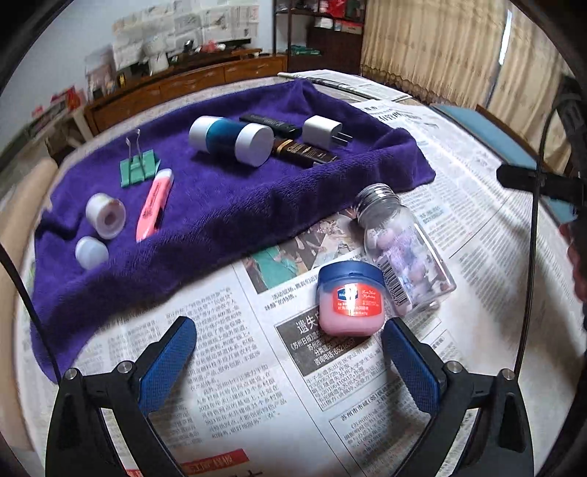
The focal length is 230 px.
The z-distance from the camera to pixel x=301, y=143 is 206 mm.
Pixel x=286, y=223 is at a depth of 134 mm.
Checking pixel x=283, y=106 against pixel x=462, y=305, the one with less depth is pixel x=462, y=305.
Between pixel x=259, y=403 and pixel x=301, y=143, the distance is 217 mm.
